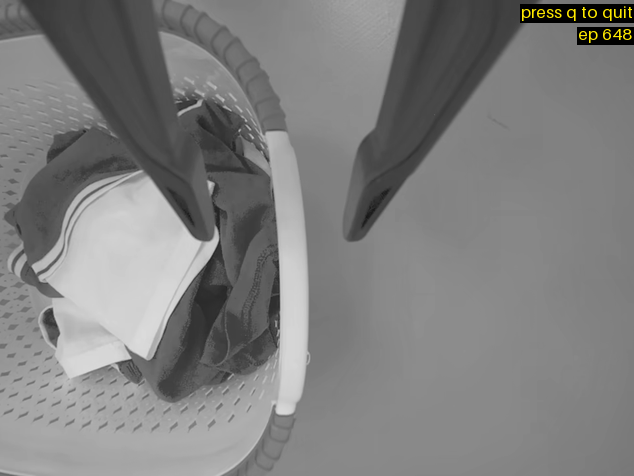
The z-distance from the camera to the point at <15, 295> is 22.9 cm.
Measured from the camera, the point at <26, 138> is 21.1 cm away.
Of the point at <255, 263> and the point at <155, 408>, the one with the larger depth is the point at <155, 408>.
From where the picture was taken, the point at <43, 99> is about 18.3 cm away.
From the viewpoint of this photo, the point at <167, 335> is 17.8 cm away.
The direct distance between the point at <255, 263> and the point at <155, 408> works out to 12.5 cm.
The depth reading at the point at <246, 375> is 19.7 cm.
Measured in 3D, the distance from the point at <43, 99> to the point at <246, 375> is 21.2 cm.
